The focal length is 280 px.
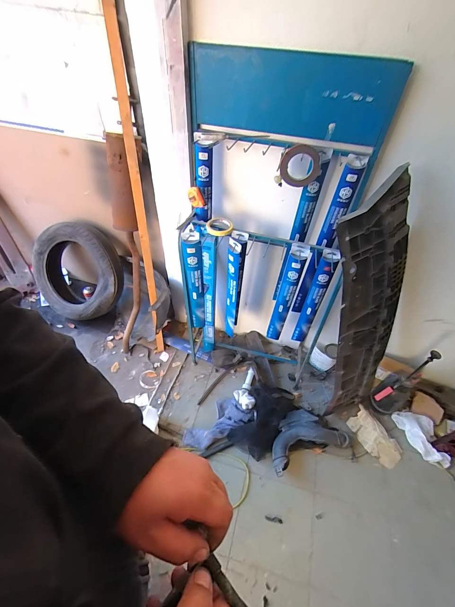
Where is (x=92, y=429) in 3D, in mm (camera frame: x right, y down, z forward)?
(-133, 125, 275)

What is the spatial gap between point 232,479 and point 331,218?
1173 mm

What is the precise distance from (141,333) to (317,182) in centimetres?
123.2

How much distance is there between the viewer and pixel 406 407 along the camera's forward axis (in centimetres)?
145.5

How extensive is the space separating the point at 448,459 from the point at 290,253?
4.093 feet

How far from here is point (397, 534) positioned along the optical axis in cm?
112.2

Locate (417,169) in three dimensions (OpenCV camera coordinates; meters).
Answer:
(0.591, -0.415, 0.863)

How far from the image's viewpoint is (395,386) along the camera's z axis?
4.163ft

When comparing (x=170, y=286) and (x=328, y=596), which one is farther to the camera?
(x=170, y=286)

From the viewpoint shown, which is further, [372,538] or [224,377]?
[224,377]

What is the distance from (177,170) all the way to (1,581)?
109.2cm

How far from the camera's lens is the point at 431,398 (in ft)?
4.66

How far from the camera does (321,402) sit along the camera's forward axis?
148.3 centimetres

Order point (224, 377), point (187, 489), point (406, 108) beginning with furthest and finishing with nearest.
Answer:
point (224, 377) → point (406, 108) → point (187, 489)

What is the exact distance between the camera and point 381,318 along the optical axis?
112.2 cm

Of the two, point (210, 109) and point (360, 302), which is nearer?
point (210, 109)

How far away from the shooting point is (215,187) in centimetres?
103.5

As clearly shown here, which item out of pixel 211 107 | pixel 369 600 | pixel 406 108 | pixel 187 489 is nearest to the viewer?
pixel 187 489

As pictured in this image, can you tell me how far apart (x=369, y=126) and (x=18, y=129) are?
58.69 inches

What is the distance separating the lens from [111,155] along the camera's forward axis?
113.6 cm

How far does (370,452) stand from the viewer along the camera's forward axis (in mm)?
1321

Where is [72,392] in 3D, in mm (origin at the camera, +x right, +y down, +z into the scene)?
(-160, 92, 287)

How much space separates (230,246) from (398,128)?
0.60 m
